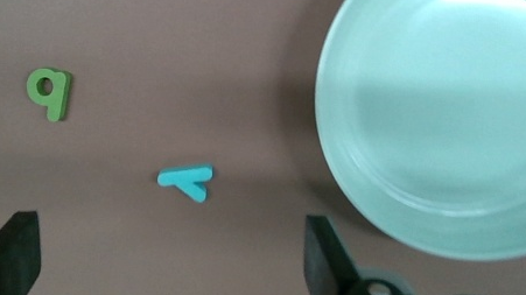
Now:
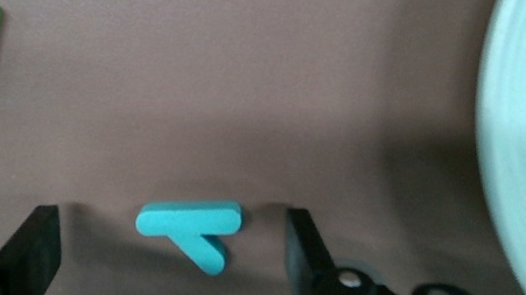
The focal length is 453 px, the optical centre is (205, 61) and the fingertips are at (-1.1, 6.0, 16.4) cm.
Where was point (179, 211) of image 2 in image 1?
[180, 171]
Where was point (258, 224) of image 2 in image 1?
[222, 173]
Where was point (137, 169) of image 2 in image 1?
[154, 152]
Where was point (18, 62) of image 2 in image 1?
[83, 102]
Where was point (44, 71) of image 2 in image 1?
[99, 106]
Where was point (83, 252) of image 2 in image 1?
[128, 199]
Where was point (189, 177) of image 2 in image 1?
[183, 153]
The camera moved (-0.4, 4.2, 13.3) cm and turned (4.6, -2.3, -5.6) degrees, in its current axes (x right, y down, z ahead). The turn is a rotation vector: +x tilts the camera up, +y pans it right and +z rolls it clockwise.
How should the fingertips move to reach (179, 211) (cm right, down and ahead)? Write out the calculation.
Match in image 1: (180, 171)
Lens distortion: small
With the camera's turn undone = (180, 171) rotated by (-4.6, 2.3, 5.6) degrees = (185, 208)
Parallax in x = 185 - 179 = 6 px, too small to triangulate
Depth by eye ~ 15.0 cm
Right of the camera = (x - centre x) * depth / focal length = (179 - 205) * 15.0 / 453 = -0.9 cm
Down from the camera = (y - centre y) * depth / focal length = (211 - 61) * 15.0 / 453 = 5.0 cm
Offset = (right, down, depth) - fingertips = (-0.9, 5.0, 15.0) - (-1.1, 6.0, 16.4) = (0.2, -1.0, -1.4) cm
Would the fingertips close on that exact spot? maybe
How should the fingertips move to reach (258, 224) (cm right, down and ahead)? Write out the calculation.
Match in image 1: (222, 173)
Lens distortion: small
With the camera's turn undone = (222, 173) rotated by (-4.6, 2.3, 5.6) degrees = (228, 215)
Parallax in x = 228 - 258 = -30 px
Pixels from centre = 228 - 205 = 23 px
Depth = (focal length * move right - pixels from centre * move ahead) / parallax = (453 * (-0.4) - 23 * 13.3) / (-30) = (-181.2 - 305.9) / (-30) = -487.1 / (-30) = 16.2 cm
Right of the camera = (x - centre x) * depth / focal length = (258 - 205) * 16.2 / 453 = 1.9 cm
Down from the camera = (y - centre y) * depth / focal length = (224 - 61) * 16.2 / 453 = 5.8 cm
Offset = (right, down, depth) - fingertips = (1.9, 5.8, 16.2) - (-1.1, 6.0, 16.4) = (3.0, -0.2, -0.2) cm
Would the fingertips close on that exact spot? maybe
